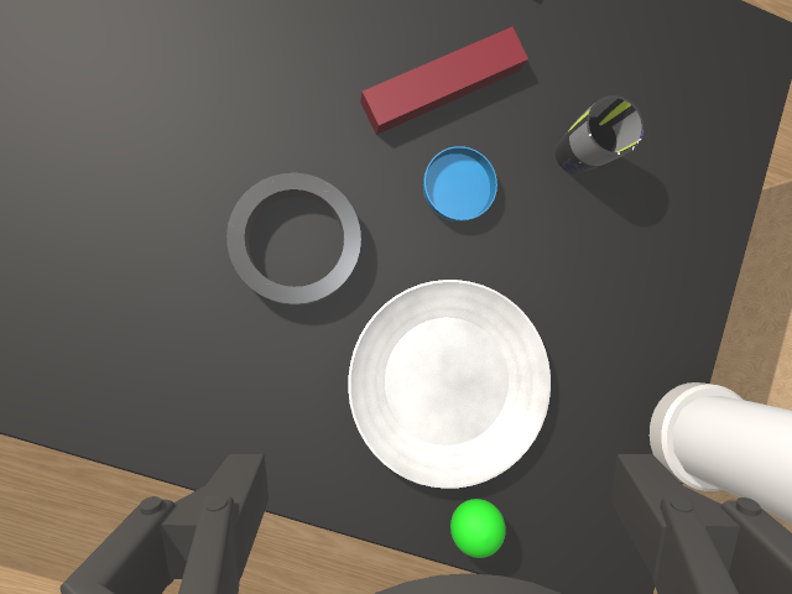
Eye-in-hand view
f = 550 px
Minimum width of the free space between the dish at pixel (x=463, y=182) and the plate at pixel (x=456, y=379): 2 in
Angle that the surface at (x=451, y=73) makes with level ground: 0°
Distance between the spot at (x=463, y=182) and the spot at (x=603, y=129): 5 in
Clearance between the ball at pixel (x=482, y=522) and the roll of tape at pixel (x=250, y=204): 8 in
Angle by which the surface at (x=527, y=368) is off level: 28°
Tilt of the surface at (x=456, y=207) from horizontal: 0°
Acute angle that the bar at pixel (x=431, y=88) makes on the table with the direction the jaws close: 26°
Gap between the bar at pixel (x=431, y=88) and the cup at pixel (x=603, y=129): 3 in
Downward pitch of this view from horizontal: 82°
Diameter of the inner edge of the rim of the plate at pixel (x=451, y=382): 6 in
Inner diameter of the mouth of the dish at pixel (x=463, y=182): 2 in
